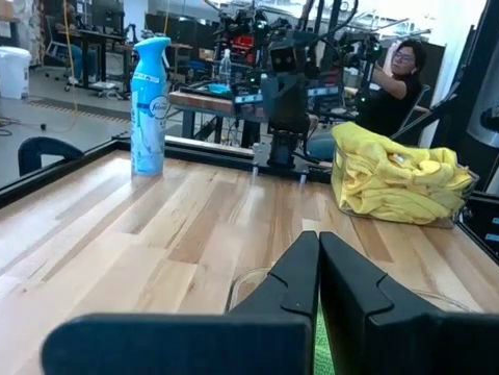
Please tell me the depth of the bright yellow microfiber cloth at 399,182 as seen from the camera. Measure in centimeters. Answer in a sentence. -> From the lens, the bright yellow microfiber cloth at 399,182 is about 60.3 cm away.
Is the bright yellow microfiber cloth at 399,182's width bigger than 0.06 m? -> Yes
